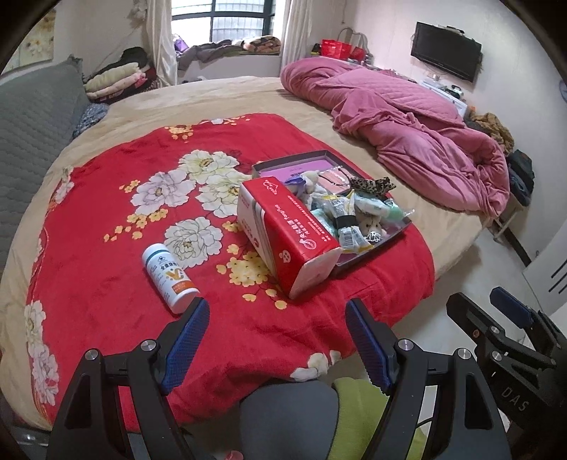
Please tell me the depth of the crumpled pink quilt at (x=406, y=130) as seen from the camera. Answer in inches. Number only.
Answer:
21
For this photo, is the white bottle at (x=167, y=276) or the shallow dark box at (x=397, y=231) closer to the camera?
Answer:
white bottle
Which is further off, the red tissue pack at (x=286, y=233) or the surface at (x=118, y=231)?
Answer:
surface at (x=118, y=231)
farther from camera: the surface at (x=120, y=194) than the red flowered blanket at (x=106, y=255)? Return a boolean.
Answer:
true
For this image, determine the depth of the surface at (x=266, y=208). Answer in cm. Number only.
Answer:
31
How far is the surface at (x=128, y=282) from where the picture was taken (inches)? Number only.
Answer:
11
